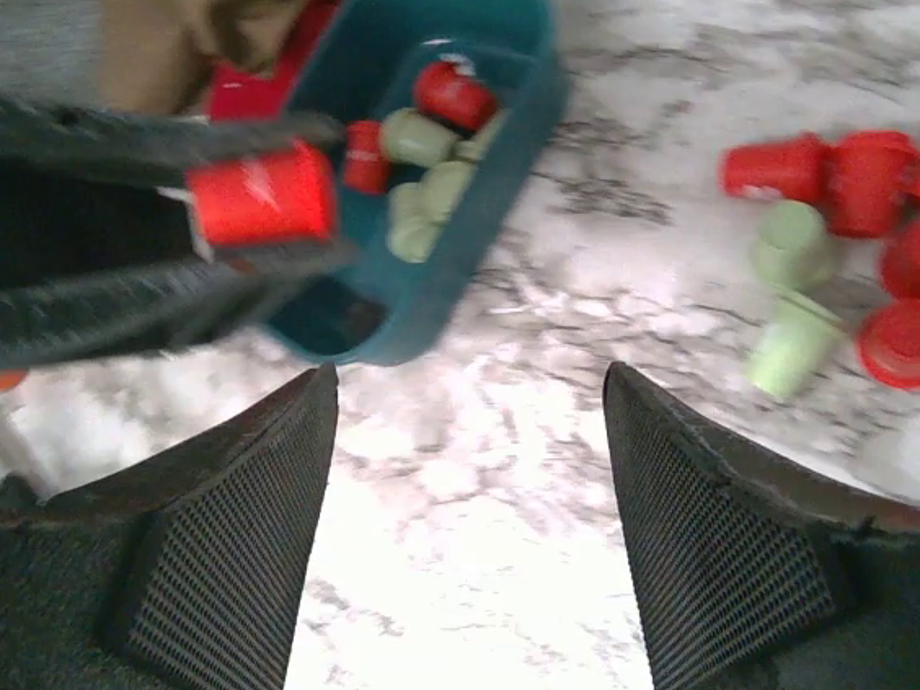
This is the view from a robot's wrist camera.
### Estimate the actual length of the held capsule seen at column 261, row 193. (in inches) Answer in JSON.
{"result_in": 1.7}

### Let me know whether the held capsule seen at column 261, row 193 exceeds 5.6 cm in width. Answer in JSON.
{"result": false}

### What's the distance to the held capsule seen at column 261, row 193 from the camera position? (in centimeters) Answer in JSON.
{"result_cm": 20.5}

